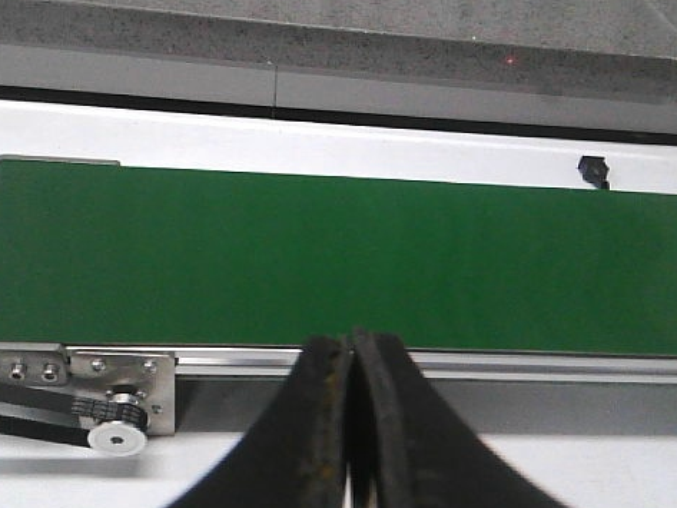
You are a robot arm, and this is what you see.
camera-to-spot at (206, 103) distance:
642 mm
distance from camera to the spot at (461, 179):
606 mm
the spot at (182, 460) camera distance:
383 mm
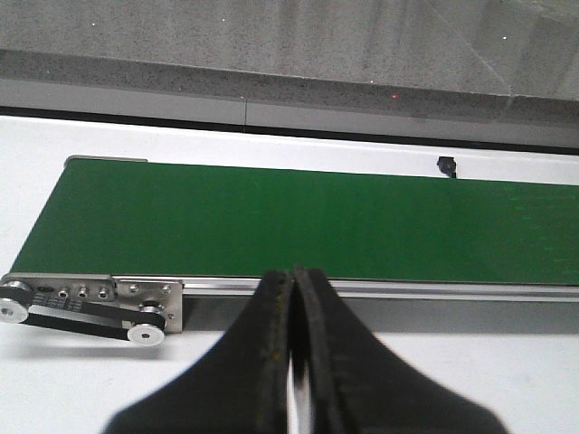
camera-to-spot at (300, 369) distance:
104 mm
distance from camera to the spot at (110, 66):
579 mm
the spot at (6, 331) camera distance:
370 mm
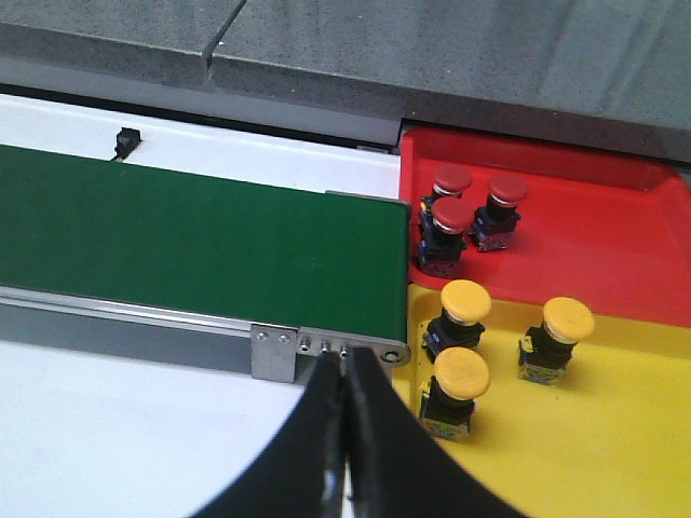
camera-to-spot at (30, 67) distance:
624 mm
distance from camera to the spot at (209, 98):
626 mm
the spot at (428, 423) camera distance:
387 mm
